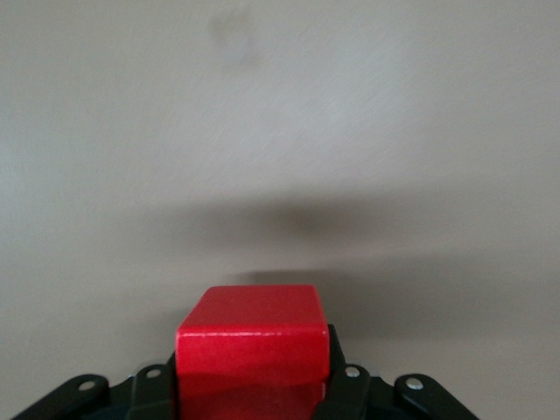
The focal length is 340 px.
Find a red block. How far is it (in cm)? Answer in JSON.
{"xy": [251, 352], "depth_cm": 10.8}
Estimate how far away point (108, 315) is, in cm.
20.5
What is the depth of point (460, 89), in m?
0.18
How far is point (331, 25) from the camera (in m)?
0.18
